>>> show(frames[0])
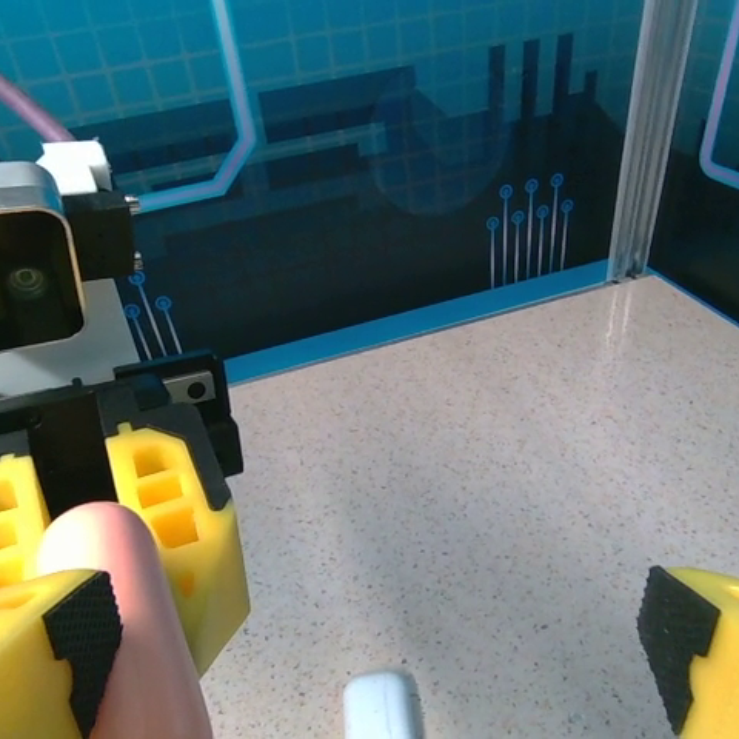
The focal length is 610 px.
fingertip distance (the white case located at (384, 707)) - 13.4 inches
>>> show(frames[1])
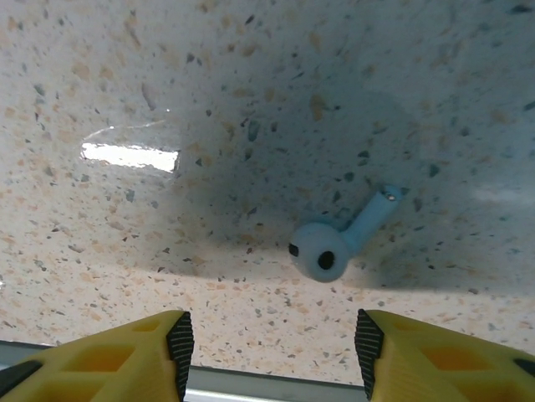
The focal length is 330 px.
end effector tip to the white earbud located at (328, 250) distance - 1.1 inches
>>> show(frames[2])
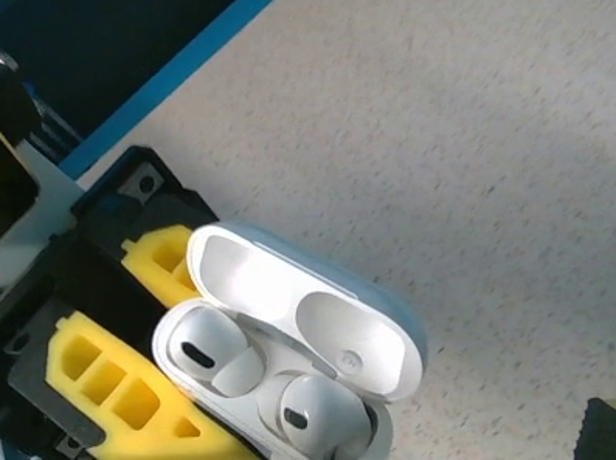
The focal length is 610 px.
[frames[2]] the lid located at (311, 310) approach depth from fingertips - 1.5 inches
